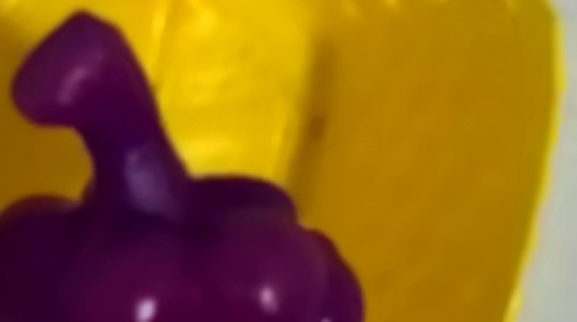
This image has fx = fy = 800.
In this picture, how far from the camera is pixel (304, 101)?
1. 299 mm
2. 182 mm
1
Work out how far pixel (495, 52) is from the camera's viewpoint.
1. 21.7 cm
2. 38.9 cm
1
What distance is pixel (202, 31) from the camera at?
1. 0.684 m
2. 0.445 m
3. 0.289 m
3
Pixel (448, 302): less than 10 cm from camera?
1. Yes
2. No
2
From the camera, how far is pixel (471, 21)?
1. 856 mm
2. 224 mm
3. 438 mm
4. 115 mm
2
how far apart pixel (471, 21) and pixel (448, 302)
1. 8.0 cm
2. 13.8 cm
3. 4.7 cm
1
